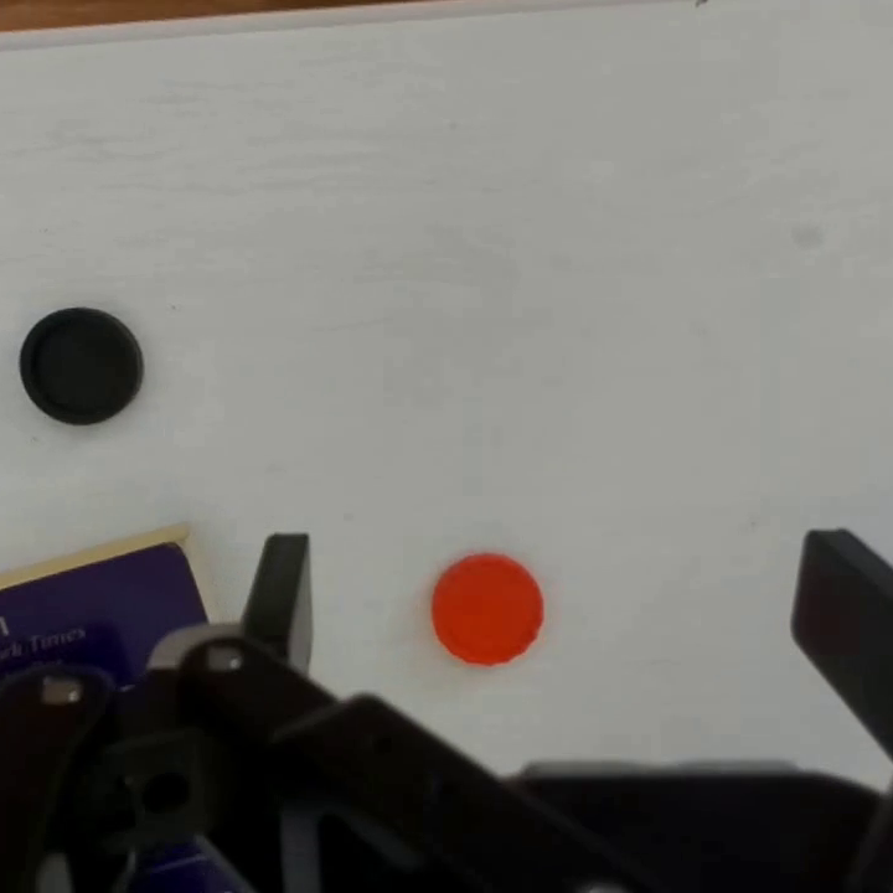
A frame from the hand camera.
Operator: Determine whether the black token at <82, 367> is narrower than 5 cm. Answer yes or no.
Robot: Yes.
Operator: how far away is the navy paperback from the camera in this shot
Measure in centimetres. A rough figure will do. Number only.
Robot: 23
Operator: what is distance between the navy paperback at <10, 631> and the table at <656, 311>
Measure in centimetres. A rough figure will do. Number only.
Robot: 19
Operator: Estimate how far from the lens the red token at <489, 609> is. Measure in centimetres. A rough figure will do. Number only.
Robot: 26
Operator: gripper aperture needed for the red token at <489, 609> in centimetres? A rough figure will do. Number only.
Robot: 3
